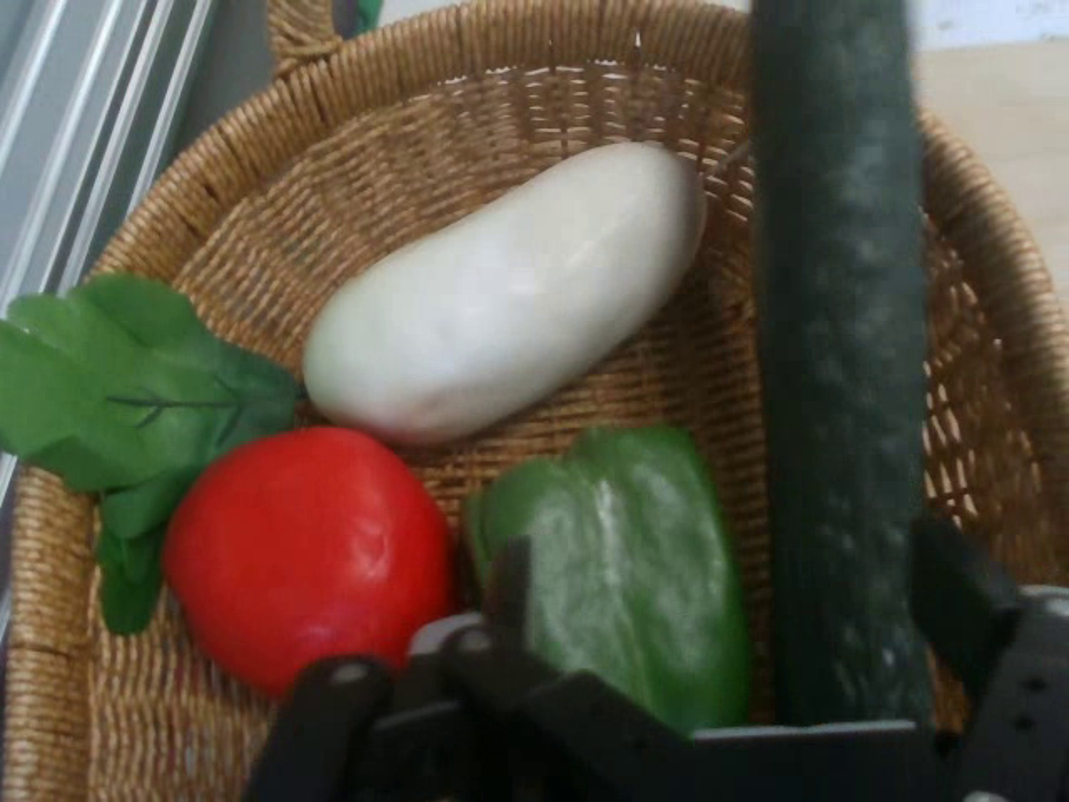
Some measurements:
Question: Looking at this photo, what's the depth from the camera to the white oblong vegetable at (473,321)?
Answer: Roughly 26.9 cm.

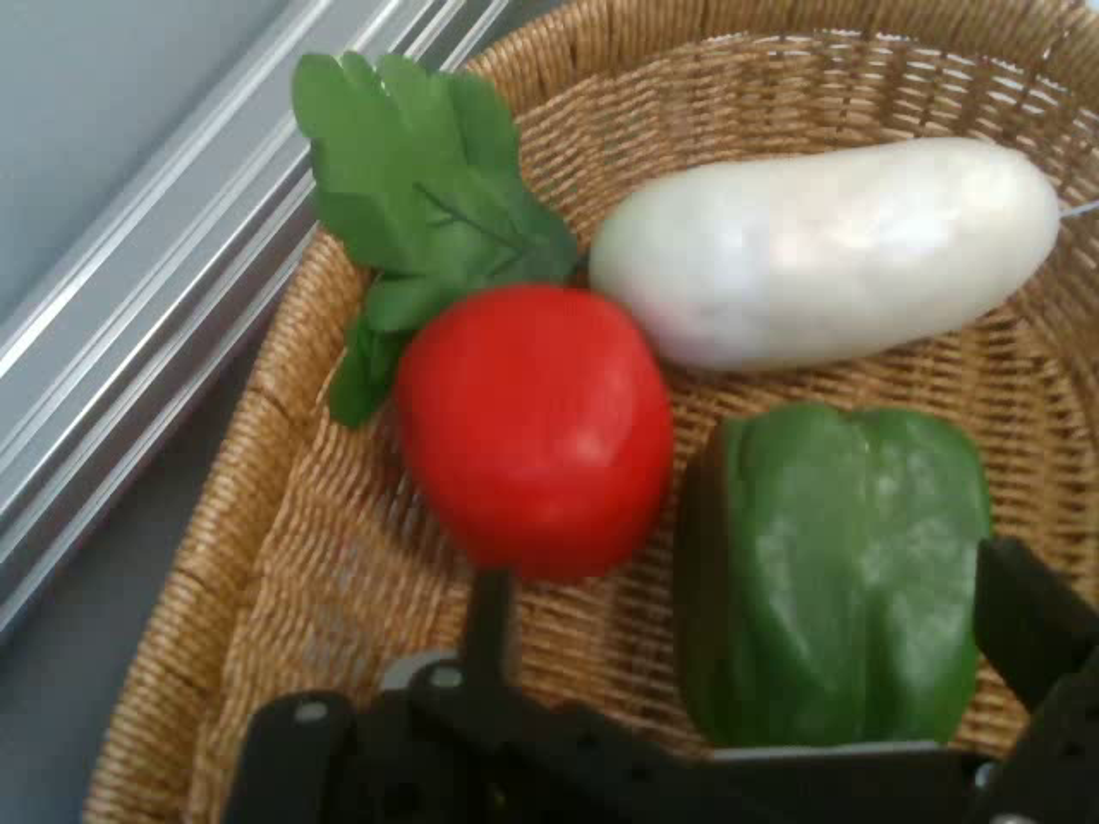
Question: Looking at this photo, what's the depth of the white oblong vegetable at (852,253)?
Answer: Roughly 26.3 cm.

